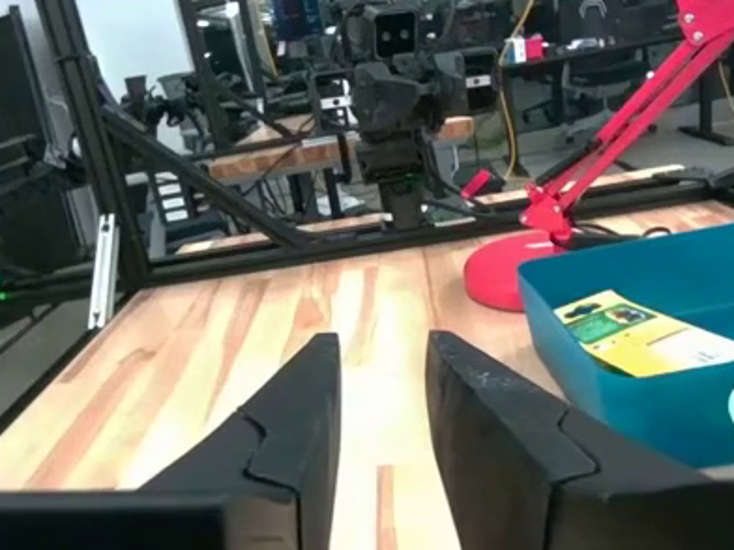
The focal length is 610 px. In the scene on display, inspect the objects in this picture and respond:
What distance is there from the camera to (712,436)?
0.33 m

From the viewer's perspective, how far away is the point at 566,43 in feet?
14.19

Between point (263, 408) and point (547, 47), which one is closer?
point (263, 408)

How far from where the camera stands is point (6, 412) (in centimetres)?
52.8

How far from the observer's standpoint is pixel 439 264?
0.69 m

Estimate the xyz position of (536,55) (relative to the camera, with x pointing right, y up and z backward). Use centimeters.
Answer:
(117.3, 153.0, -429.3)

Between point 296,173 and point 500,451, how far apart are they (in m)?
1.79

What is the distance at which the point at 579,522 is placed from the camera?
0.06m

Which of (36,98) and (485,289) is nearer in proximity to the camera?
(485,289)

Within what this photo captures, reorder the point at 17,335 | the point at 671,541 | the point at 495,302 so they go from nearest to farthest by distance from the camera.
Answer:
1. the point at 671,541
2. the point at 495,302
3. the point at 17,335

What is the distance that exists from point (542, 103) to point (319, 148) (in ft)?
11.04

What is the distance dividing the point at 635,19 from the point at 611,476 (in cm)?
453.6

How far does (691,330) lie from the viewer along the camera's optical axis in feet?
1.33

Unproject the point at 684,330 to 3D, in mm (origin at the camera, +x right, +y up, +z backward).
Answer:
(206, -36, -409)

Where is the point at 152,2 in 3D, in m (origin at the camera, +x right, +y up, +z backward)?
(-1.163, 1.477, -3.231)

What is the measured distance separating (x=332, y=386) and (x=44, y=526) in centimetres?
5.4

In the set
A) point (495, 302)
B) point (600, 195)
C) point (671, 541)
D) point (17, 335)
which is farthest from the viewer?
point (17, 335)

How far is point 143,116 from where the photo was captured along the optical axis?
188.2cm

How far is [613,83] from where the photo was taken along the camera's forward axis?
14.494 feet

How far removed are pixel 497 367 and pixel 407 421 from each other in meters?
0.34

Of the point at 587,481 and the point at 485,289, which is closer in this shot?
the point at 587,481

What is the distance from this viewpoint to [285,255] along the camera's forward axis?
0.77m

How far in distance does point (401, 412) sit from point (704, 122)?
459.5 centimetres
